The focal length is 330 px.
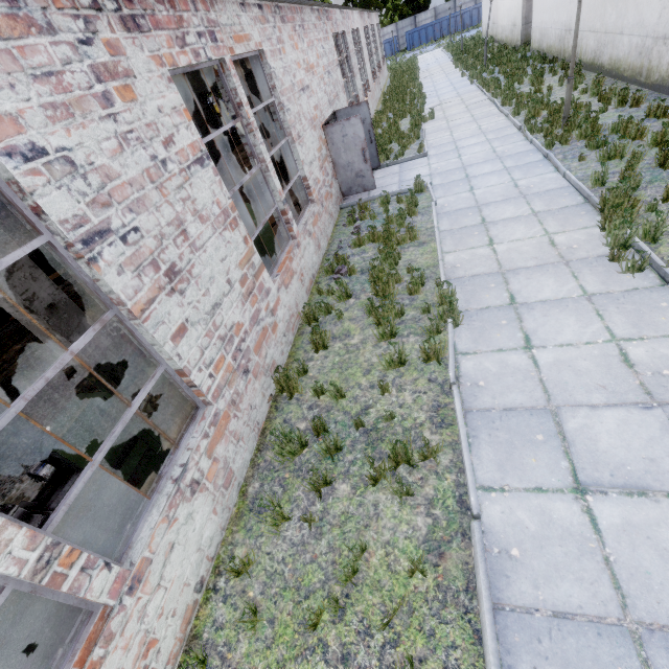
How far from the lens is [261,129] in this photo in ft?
45.2

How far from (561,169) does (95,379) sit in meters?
11.2

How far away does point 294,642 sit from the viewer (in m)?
3.11

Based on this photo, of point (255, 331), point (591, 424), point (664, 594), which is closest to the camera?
point (664, 594)

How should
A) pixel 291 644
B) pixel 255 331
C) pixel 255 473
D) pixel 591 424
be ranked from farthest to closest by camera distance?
pixel 255 331 > pixel 255 473 > pixel 591 424 > pixel 291 644

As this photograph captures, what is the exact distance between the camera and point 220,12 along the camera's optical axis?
17.3ft

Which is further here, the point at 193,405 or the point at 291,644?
the point at 193,405

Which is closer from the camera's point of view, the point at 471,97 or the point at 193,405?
the point at 193,405

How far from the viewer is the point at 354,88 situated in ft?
54.6

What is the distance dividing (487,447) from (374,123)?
62.1ft

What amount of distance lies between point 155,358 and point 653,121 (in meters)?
13.0

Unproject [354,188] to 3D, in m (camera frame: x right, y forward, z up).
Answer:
(0.67, 11.07, 4.83)

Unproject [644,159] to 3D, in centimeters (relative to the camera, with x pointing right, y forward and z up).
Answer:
(701, 757, 396)

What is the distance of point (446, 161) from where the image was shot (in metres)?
11.2

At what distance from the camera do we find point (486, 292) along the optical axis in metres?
5.86

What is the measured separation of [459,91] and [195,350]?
72.5ft

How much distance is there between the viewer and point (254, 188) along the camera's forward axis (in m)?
15.9

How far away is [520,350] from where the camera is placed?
475 cm

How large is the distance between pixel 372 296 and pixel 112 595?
5615 mm

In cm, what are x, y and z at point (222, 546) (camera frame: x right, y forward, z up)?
(-133, 396, -251)

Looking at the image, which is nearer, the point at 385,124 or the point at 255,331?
the point at 255,331

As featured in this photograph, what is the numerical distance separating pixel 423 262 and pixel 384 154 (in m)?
8.18

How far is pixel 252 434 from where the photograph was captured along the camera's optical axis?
4848 mm
